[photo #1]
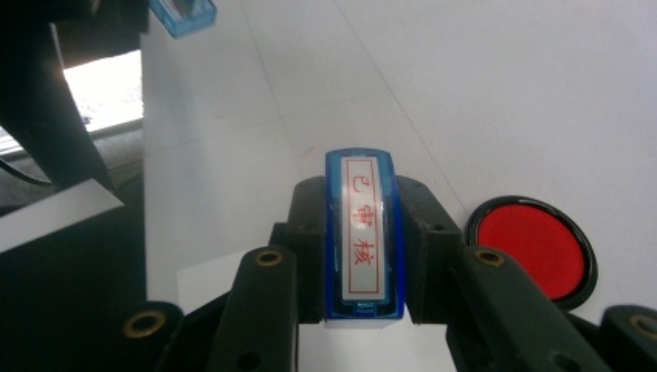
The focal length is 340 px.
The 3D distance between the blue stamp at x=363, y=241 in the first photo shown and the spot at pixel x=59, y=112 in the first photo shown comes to sixteen inches.
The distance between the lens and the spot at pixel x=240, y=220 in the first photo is nine inches.
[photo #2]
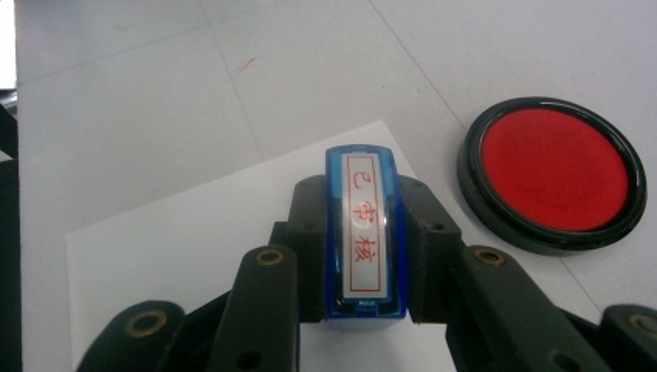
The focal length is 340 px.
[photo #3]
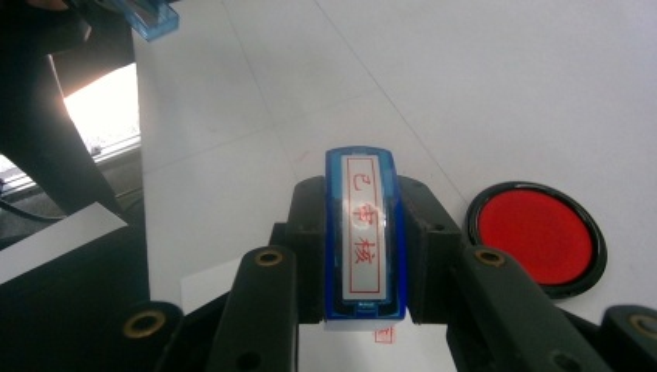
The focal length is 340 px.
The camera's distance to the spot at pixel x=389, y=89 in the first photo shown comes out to eleven inches.
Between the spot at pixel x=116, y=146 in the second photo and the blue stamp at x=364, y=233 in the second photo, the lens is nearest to the blue stamp at x=364, y=233 in the second photo.
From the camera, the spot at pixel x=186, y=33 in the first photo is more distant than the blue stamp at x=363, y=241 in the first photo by three inches.
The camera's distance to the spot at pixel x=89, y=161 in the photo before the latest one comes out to six inches.
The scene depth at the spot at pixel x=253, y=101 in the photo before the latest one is seven inches.
